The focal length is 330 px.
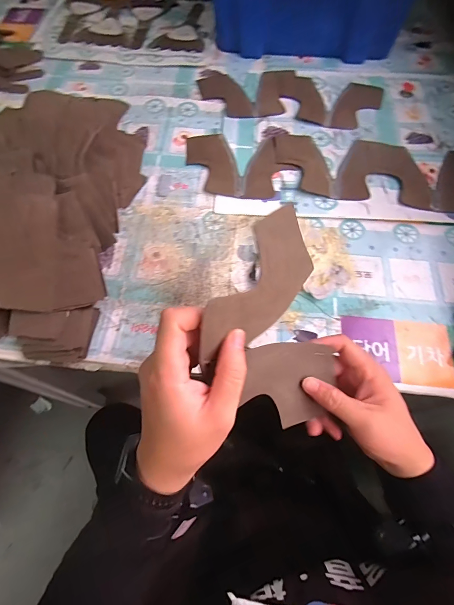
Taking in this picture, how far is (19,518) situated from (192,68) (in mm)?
1288

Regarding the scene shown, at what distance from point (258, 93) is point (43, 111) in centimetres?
39.4

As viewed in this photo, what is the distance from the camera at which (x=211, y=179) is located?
0.555 m

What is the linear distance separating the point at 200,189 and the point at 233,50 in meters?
0.399

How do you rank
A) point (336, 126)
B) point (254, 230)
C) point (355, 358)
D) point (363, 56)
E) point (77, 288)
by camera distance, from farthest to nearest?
point (363, 56) → point (336, 126) → point (77, 288) → point (355, 358) → point (254, 230)

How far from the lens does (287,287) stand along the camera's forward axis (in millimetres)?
297

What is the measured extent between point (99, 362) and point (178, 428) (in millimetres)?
230

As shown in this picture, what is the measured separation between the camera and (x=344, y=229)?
51.0cm

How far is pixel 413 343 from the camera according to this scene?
429mm

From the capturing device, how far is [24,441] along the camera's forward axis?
1.055 m

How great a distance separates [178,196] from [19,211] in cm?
23.0

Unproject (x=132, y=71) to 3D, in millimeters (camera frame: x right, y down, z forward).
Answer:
(-197, -480, 691)

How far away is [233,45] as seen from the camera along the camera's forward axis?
708mm

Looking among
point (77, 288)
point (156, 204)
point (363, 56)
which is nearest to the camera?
point (77, 288)

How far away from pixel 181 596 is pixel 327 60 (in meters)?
0.973

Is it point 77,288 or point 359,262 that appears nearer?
point 77,288

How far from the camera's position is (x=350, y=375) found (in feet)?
1.087

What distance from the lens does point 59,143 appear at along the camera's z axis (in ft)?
1.395

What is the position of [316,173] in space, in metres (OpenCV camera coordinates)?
(0.148, -0.215, 0.552)

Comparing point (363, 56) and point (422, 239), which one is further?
point (363, 56)

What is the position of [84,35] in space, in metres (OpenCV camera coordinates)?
(-0.317, -0.595, 0.738)

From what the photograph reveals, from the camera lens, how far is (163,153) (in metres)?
0.586
